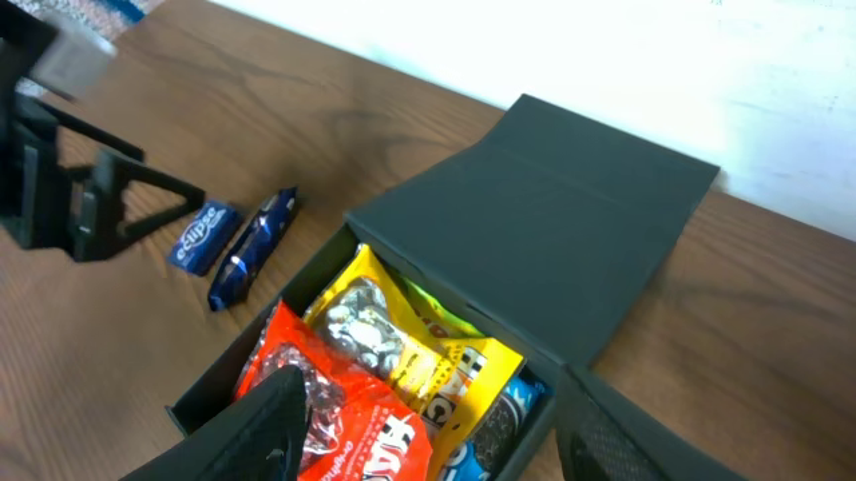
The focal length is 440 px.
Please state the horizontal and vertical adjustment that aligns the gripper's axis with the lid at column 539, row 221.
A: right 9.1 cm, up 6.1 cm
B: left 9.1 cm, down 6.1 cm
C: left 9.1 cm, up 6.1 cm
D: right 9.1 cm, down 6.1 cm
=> D
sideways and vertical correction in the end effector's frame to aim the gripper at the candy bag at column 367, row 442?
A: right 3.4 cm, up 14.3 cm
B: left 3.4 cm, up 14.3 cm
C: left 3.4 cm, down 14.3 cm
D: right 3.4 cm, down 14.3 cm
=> C
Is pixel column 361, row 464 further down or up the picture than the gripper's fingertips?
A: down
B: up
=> A
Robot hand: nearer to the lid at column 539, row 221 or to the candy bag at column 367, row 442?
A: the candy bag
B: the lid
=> A
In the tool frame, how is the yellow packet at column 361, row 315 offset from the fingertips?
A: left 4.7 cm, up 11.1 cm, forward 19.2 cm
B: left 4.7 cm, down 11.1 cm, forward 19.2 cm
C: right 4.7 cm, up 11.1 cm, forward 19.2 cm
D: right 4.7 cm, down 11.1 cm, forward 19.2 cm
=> B
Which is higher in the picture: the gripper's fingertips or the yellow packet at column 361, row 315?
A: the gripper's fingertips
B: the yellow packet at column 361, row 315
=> B
